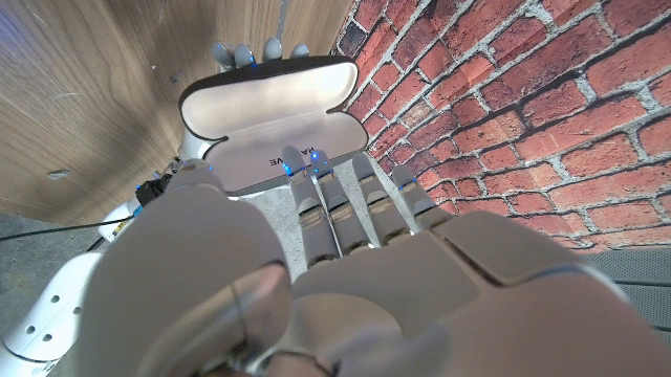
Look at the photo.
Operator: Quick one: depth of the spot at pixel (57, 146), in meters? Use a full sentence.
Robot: The spot at pixel (57, 146) appears at a camera distance of 0.286m.
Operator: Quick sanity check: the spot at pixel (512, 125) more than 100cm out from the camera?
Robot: no
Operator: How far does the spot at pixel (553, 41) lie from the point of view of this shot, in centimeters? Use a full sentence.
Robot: The z-distance from the camera to the spot at pixel (553, 41) is 40.7cm.
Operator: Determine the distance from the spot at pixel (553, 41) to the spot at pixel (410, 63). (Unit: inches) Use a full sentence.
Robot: The actual distance between the spot at pixel (553, 41) and the spot at pixel (410, 63) is close to 11.1in.
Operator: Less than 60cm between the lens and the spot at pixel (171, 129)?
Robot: yes
